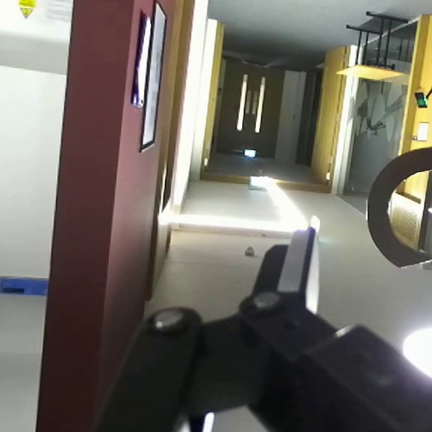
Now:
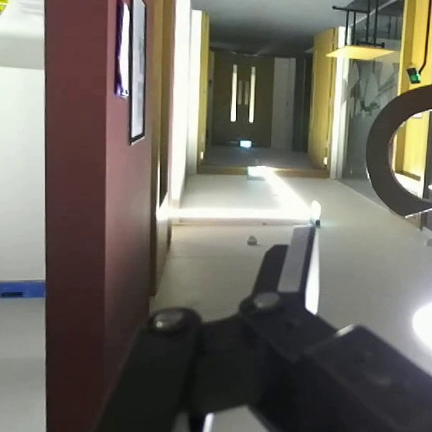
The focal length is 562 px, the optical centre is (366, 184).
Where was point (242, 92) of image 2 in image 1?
[250, 101]
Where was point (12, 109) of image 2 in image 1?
[30, 110]
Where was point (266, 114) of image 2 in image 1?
[273, 125]
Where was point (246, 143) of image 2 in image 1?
[250, 153]
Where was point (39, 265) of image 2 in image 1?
[43, 263]
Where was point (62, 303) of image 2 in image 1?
[63, 301]
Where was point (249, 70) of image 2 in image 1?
[259, 80]
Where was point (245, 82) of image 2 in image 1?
[254, 92]
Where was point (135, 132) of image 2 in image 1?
[146, 140]
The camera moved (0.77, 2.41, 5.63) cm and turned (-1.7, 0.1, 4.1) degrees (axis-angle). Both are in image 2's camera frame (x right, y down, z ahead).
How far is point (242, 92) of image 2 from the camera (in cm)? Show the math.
Same point in image 1: (250, 101)
Lens distortion: small
With the camera's turn undone = (250, 101) rotated by (1.7, -0.1, -4.1) degrees = (242, 92)
Disparity in x = 242 − 242 = 0 px, too small to triangulate
Depth by eye ≈ 834.9 cm
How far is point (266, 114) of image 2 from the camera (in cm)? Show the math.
Same point in image 1: (273, 125)
Lens distortion: small
With the camera's turn undone = (273, 125) rotated by (1.7, -0.1, -4.1) degrees = (267, 115)
Disparity in x = 267 − 266 = 1 px, too small to triangulate
Depth by eye ≈ 848.2 cm
